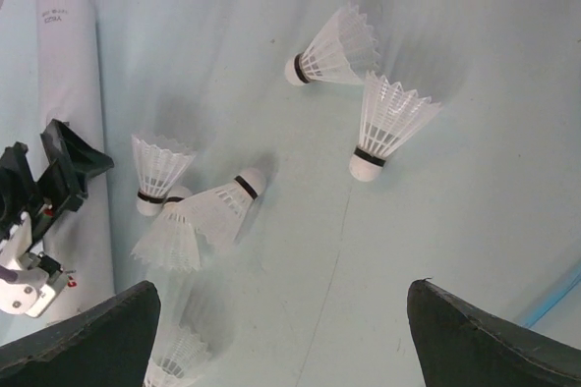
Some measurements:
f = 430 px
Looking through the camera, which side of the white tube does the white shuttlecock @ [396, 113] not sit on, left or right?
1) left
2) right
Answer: 1) left
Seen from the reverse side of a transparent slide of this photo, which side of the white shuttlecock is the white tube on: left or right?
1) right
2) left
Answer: 1) right
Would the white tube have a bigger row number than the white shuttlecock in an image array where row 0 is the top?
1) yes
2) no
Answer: 1) yes
